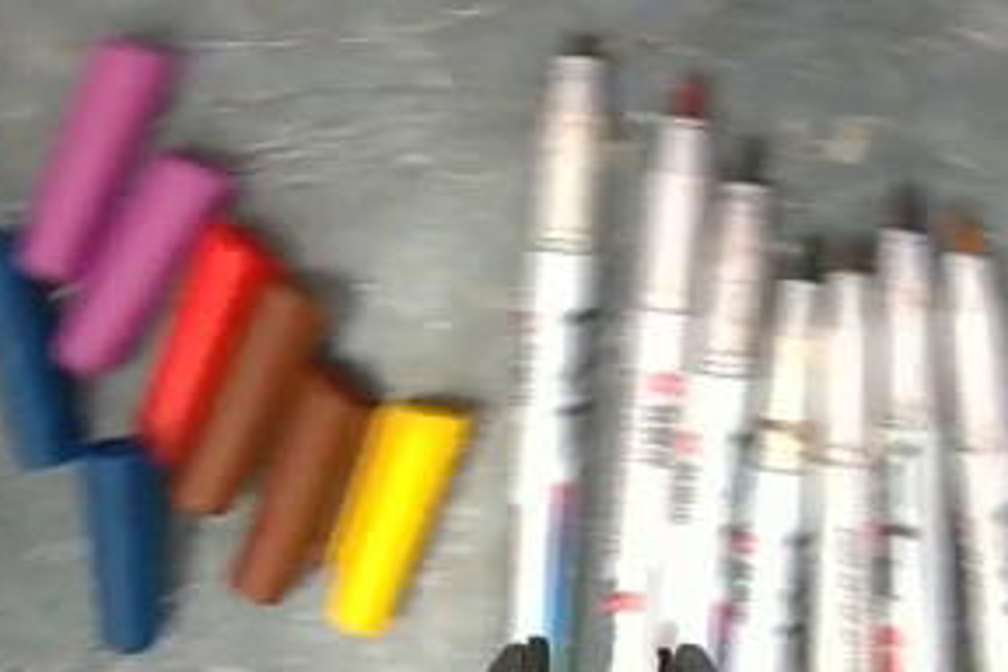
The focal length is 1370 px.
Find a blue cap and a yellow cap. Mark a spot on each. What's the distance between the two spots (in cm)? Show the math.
Blue cap: at (8, 302), depth ≈ 23.0 cm
Yellow cap: at (414, 446), depth ≈ 22.1 cm
Offset across the image ≈ 7.5 cm
Depth offset = 23.0 - 22.1 = 0.9 cm
Distance = sqrt(offset across the image^2 + depth offset^2) = sqrt(7.5^2 + 0.9^2) = 7.6 cm
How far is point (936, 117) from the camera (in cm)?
20.5
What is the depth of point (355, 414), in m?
0.224
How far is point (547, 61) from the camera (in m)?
0.214
